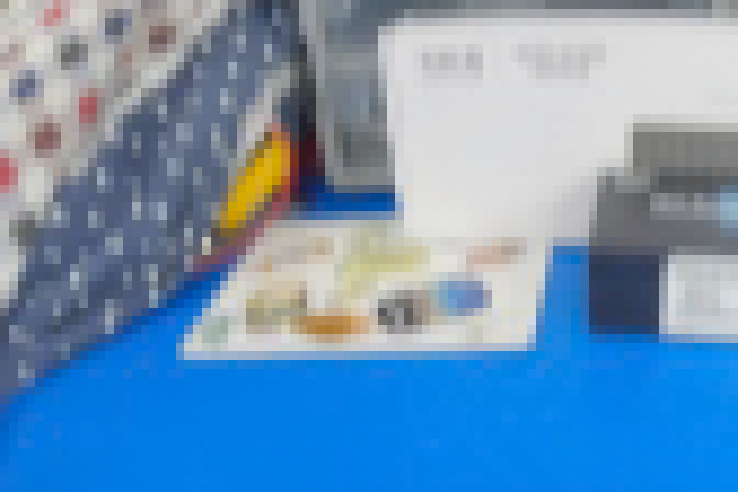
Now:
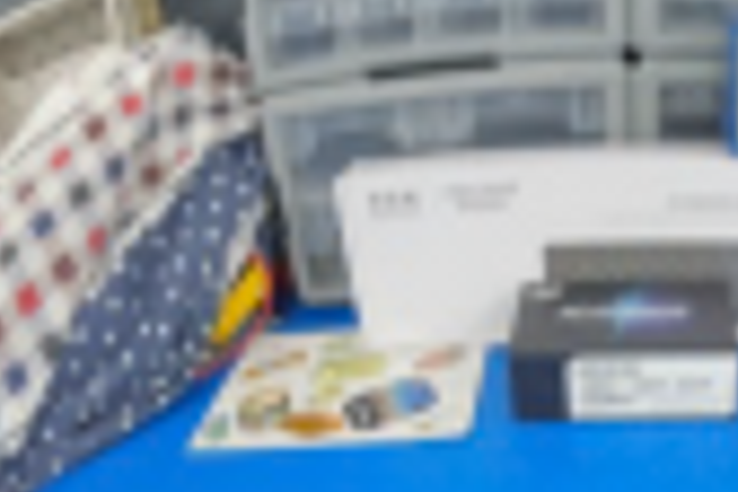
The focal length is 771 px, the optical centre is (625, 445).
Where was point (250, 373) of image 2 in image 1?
[262, 265]
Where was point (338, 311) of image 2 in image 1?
[373, 198]
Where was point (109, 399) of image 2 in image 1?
[91, 293]
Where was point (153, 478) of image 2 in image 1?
[138, 388]
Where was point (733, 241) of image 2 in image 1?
out of view
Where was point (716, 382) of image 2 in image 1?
out of view
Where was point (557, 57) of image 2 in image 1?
out of view
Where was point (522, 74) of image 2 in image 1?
out of view
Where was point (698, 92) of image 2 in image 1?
out of view
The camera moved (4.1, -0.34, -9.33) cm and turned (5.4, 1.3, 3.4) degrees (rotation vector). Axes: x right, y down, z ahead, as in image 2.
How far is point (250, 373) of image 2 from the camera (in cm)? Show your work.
Same point in image 1: (262, 265)
Lens distortion: too large to triangulate
Depth by eye ≈ 55.7 cm
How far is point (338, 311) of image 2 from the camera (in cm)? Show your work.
Same point in image 1: (373, 198)
Lens distortion: too large to triangulate
Depth by eye ≈ 62.1 cm
